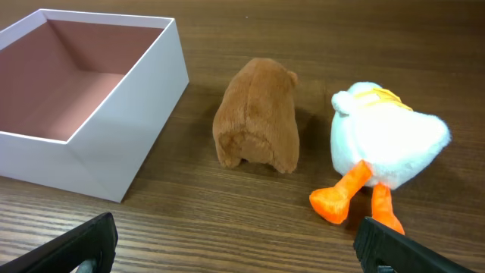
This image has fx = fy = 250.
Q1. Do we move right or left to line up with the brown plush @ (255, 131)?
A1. Right

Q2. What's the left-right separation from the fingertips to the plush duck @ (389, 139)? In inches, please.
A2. Right by 4.7 inches

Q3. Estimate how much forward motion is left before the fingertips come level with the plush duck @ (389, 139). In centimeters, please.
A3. 10.5 centimeters

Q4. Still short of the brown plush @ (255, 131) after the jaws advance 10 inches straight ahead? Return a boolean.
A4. False

